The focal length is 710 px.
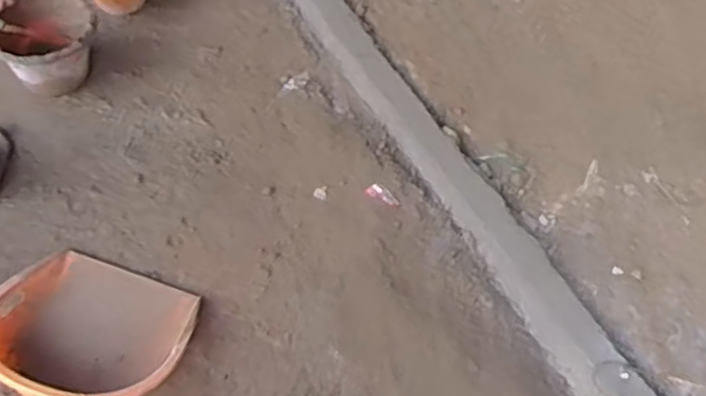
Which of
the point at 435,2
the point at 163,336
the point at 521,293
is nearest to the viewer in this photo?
the point at 163,336

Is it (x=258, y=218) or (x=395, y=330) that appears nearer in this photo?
(x=395, y=330)

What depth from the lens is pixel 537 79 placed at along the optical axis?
2293 mm

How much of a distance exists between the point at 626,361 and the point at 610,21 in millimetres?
1333

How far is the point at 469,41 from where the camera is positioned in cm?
240.4

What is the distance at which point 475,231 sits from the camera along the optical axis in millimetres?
1984

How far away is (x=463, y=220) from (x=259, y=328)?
65.4cm

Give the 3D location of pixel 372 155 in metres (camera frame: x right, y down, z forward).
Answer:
(0.057, -0.123, 2.071)

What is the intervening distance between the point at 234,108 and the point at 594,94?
1.14 metres

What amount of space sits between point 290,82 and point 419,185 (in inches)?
21.99

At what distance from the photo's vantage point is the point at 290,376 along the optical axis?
1673 millimetres

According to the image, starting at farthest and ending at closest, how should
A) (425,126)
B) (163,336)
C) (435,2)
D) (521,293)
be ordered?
(435,2)
(425,126)
(521,293)
(163,336)

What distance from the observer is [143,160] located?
2.04 metres

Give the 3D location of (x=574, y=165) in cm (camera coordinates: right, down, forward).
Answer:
(65.0, -9.5, 207.5)

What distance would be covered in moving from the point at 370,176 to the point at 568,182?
0.57 metres

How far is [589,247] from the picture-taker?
1927 millimetres

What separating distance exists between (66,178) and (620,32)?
187.5cm

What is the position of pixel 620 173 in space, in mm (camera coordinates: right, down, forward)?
(782, -71, 2063)

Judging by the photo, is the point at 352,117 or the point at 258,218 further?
the point at 352,117

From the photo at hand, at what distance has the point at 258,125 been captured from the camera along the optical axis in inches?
84.58

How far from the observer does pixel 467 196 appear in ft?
6.70

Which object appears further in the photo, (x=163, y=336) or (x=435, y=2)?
(x=435, y=2)

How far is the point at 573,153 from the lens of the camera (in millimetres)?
2105
